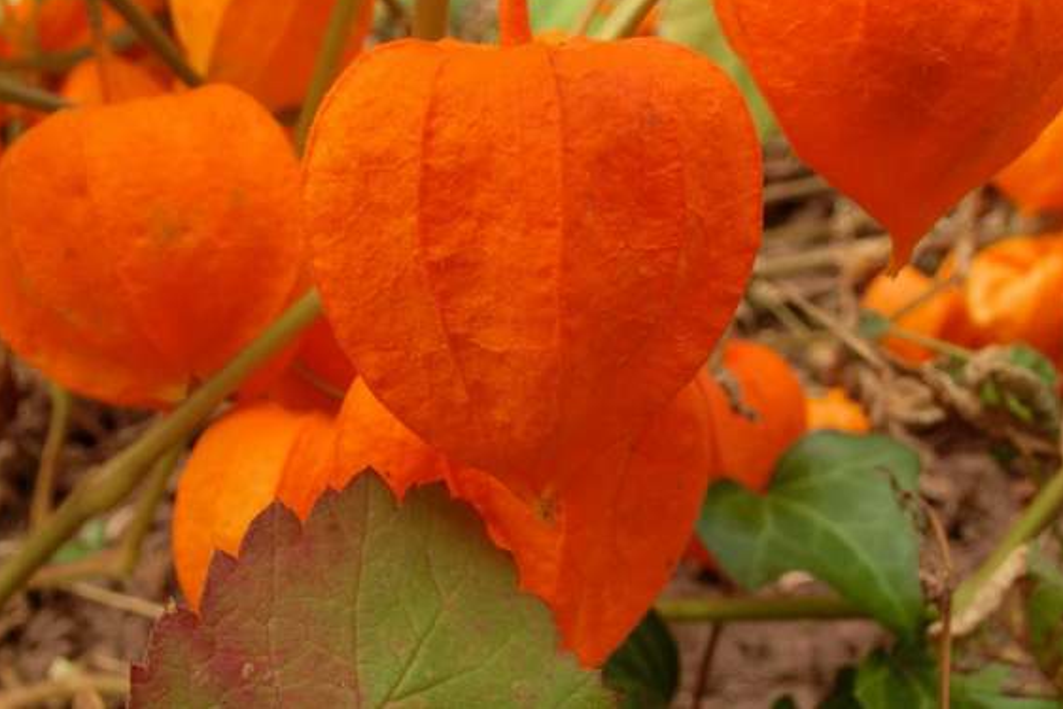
Quick one: depth of the orange husk with veins @ column 532, row 231? -> 11.0 in
